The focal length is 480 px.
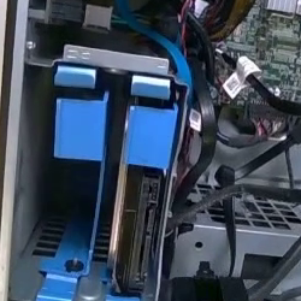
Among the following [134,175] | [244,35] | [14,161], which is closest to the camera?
[14,161]

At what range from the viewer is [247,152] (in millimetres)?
355

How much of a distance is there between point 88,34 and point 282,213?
173 millimetres

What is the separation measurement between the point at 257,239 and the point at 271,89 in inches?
4.62

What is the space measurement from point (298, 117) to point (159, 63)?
17.4 cm

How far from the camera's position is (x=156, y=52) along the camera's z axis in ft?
0.83

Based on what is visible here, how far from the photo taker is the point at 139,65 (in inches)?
7.85

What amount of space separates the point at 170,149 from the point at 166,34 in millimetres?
79

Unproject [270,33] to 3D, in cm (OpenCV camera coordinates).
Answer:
(8.4, -8.3, 33.1)

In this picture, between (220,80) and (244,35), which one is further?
(244,35)

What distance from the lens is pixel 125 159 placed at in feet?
0.68

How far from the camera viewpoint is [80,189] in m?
0.35

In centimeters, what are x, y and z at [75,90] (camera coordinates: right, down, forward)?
(-3.2, -2.5, 20.3)

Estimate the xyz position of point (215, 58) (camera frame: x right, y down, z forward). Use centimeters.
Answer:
(3.6, -5.1, 26.2)

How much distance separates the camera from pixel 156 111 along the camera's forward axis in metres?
0.20

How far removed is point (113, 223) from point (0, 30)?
190mm

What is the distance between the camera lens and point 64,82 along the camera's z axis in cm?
19.5

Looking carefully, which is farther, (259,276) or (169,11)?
(259,276)

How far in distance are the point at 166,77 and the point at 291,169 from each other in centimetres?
20.3

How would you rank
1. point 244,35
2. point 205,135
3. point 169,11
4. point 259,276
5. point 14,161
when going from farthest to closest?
point 244,35 > point 259,276 > point 169,11 > point 205,135 > point 14,161

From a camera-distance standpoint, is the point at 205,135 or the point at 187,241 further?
the point at 187,241

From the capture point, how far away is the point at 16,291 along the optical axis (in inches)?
8.90

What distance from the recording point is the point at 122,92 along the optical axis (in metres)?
0.21
